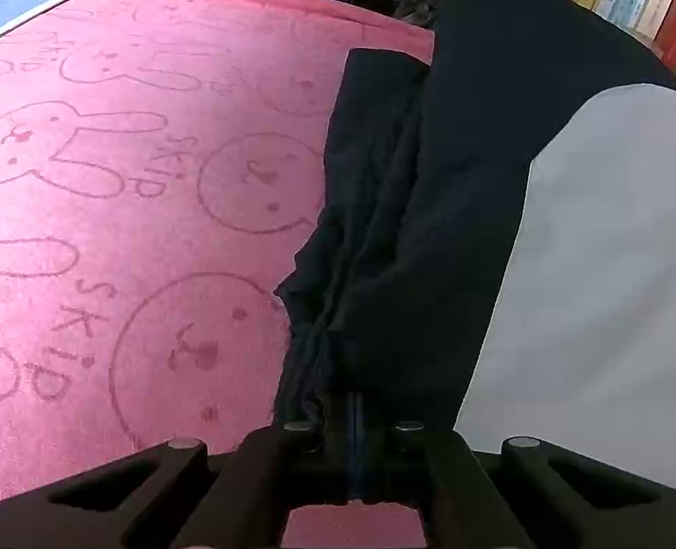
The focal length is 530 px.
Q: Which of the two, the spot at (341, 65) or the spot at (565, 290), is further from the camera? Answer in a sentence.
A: The spot at (341, 65) sits farther back.
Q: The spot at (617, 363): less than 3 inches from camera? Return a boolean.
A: False
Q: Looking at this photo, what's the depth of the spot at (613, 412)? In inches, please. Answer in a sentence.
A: I'd say 5.8 inches.
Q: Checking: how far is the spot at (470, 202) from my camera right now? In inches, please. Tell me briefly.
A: Roughly 6.6 inches from the viewpoint.
